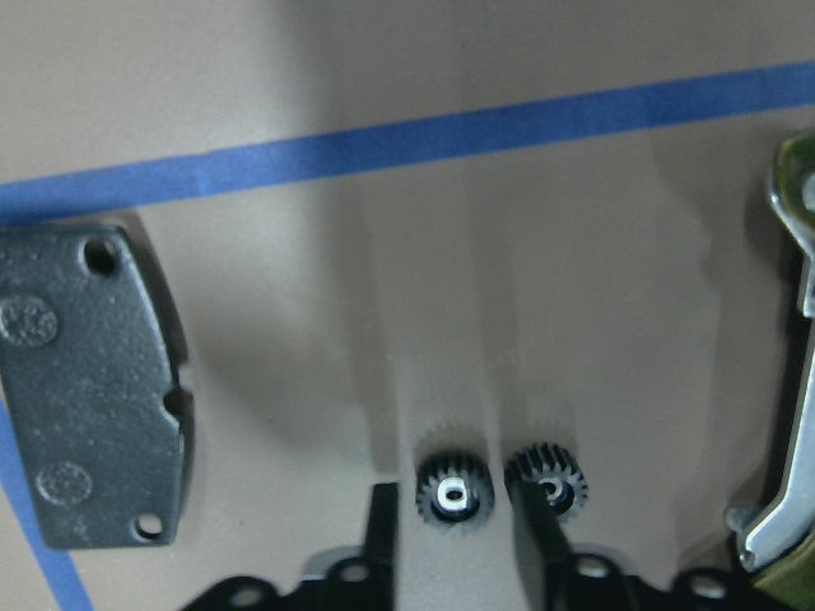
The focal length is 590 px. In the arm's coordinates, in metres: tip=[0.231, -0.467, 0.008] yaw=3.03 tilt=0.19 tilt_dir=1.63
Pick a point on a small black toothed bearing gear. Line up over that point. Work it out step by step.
Small black toothed bearing gear: at (453, 488)
Going straight down, the gripper lands at: (453, 501)
Gap right in the image ~ 0.000 m
Gap up in the image ~ 0.004 m
Image right, in the arm's axes = (cos(yaw), sin(yaw)) = (cos(3.03), sin(3.03)) = (-0.994, 0.111)
Image up, in the arm's axes = (-sin(yaw), cos(yaw)) = (-0.111, -0.994)
Move = gap right * image right + gap up * image up = 0.000 * (-0.994, 0.111) + 0.004 * (-0.111, -0.994) = (0.000, -0.004) m
Goal = tip + move = (0.231, -0.467) + (0.000, -0.004) = (0.231, -0.471) m
Length of the move = sqrt(0.000**2 + (-0.004)**2) = 0.004 m
Lined up before the move (within 0.02 m)? 0.004 < 0.02, so yes
